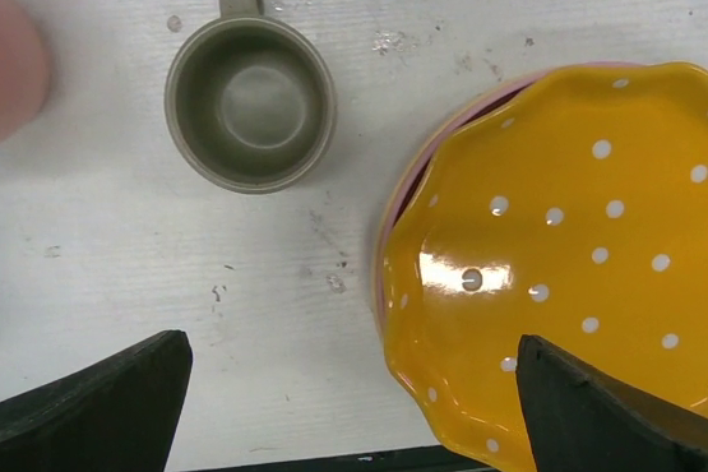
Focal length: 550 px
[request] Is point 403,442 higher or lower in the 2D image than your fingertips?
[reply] Lower
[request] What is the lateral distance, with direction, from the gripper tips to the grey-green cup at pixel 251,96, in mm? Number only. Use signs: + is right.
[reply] -52
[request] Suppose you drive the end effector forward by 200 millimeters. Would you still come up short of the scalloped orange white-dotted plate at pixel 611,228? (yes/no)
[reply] No
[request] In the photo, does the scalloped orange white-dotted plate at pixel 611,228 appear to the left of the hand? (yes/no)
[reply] No
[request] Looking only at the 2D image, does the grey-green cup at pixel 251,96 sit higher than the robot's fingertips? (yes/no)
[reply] Yes
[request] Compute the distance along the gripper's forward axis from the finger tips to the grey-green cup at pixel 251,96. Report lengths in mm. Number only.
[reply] 145
